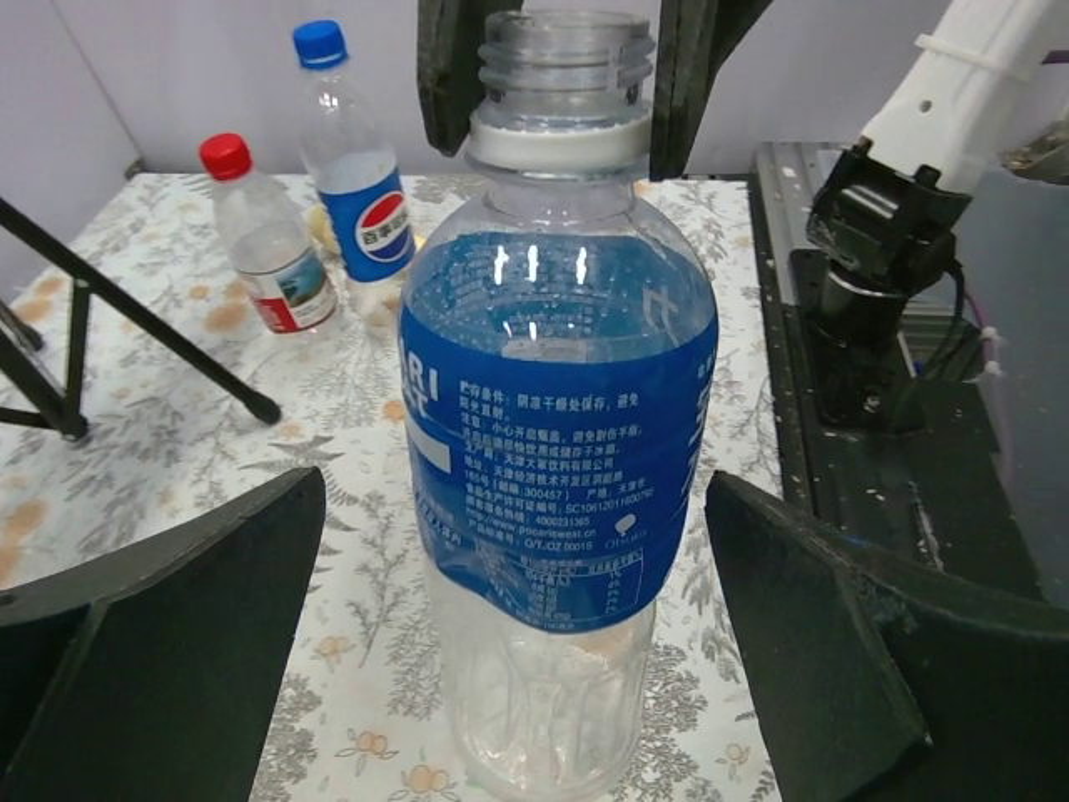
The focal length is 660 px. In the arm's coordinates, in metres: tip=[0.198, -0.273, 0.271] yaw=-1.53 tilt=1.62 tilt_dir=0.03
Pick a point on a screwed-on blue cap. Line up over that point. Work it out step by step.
Screwed-on blue cap: pixel (318, 40)
Spot straight below the gripper: (515, 486)
Gap right in the image: about -0.122 m
Gap up in the image: about 0.336 m
Image right, in the arm's axes = (cos(yaw), sin(yaw)) = (cos(-1.53), sin(-1.53)) = (0.041, -0.999)
Image up, in the arm's axes = (-sin(yaw), cos(yaw)) = (0.999, 0.041)
Move = gap right * image right + gap up * image up = -0.122 * (0.041, -0.999) + 0.336 * (0.999, 0.041) = (0.331, 0.136) m
Goal = tip + move = (0.198, -0.273) + (0.331, 0.136) = (0.529, -0.137) m
Distance to move = sqrt(0.331^2 + 0.136^2) = 0.358 m
Already lined up (within 0.02 m)? 0.358 >= 0.02, so no
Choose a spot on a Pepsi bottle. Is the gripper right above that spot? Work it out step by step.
Pepsi bottle: pixel (351, 162)
Spot straight below the gripper: (515, 486)
Gap right in the image: about -0.119 m
Gap up in the image: about 0.322 m
Image right, in the arm's axes = (cos(yaw), sin(yaw)) = (cos(-1.53), sin(-1.53)) = (0.041, -0.999)
Image up, in the arm's axes = (-sin(yaw), cos(yaw)) = (0.999, 0.041)
Move = gap right * image right + gap up * image up = -0.119 * (0.041, -0.999) + 0.322 * (0.999, 0.041) = (0.317, 0.132) m
Goal = tip + move = (0.198, -0.273) + (0.317, 0.132) = (0.515, -0.141) m
Distance to move = sqrt(0.317^2 + 0.132^2) = 0.343 m
Lined up (within 0.02 m)? 0.343 >= 0.02, so no
